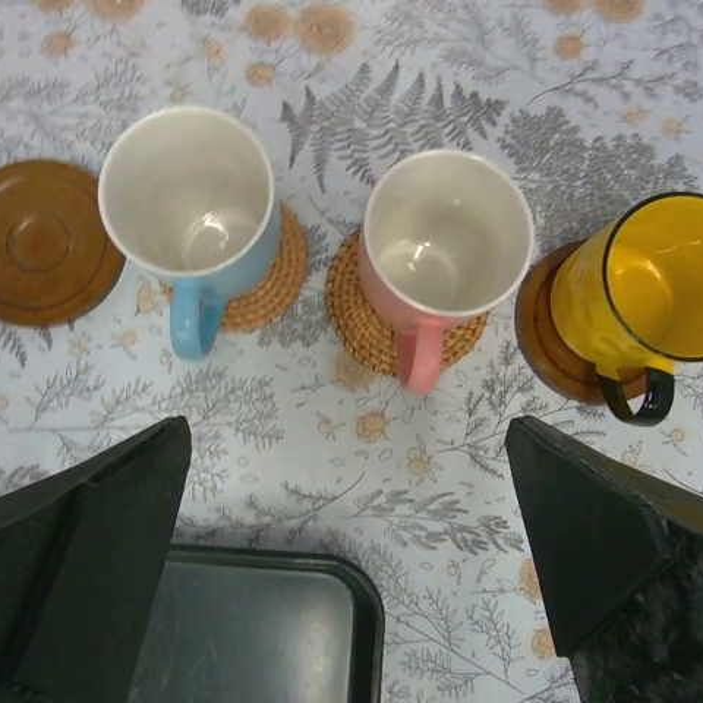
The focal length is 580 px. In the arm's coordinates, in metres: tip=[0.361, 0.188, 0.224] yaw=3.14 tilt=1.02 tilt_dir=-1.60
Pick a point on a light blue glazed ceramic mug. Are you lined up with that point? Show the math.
Light blue glazed ceramic mug: pixel (188, 204)
Spot straight below the gripper: (338, 438)
Offset right in the picture ≈ -0.092 m
Offset up in the picture ≈ 0.139 m
Picture right, in the arm's axes = (cos(yaw), sin(yaw)) = (cos(3.14), sin(3.14)) = (-1.000, 0.002)
Picture up, in the arm's axes = (-sin(yaw), cos(yaw)) = (-0.002, -1.000)
Move = offset right * picture right + offset up * picture up = -0.092 * (-1.000, 0.002) + 0.139 * (-0.002, -1.000) = (0.092, -0.139) m
Goal = tip + move = (0.361, 0.188) + (0.092, -0.139) = (0.453, 0.049) m
Length of the move = sqrt(0.092^2 + (-0.139)^2) = 0.167 m
Lined up (within 0.02 m)? 0.167 >= 0.02, so no
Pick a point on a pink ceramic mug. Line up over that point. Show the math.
Pink ceramic mug: pixel (448, 233)
Spot straight below the gripper: (338, 438)
Offset right in the picture ≈ 0.066 m
Offset up in the picture ≈ 0.122 m
Picture right, in the arm's axes = (cos(yaw), sin(yaw)) = (cos(3.14), sin(3.14)) = (-1.000, 0.002)
Picture up, in the arm's axes = (-sin(yaw), cos(yaw)) = (-0.002, -1.000)
Move = offset right * picture right + offset up * picture up = 0.066 * (-1.000, 0.002) + 0.122 * (-0.002, -1.000) = (-0.066, -0.122) m
Goal = tip + move = (0.361, 0.188) + (-0.066, -0.122) = (0.295, 0.066) m
Length of the move = sqrt((-0.066)^2 + (-0.122)^2) = 0.139 m
Already lined up (within 0.02 m)? 0.139 >= 0.02, so no
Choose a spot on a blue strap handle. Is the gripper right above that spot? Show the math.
Blue strap handle: pixel (196, 308)
Spot straight below the gripper: (338, 438)
Offset right in the picture ≈ -0.068 m
Offset up in the picture ≈ 0.059 m
Picture right, in the arm's axes = (cos(yaw), sin(yaw)) = (cos(3.14), sin(3.14)) = (-1.000, 0.002)
Picture up, in the arm's axes = (-sin(yaw), cos(yaw)) = (-0.002, -1.000)
Move = offset right * picture right + offset up * picture up = -0.068 * (-1.000, 0.002) + 0.059 * (-0.002, -1.000) = (0.068, -0.059) m
Goal = tip + move = (0.361, 0.188) + (0.068, -0.059) = (0.429, 0.129) m
Length of the move = sqrt(0.068^2 + (-0.059)^2) = 0.090 m
Lined up (within 0.02 m)? 0.090 >= 0.02, so no
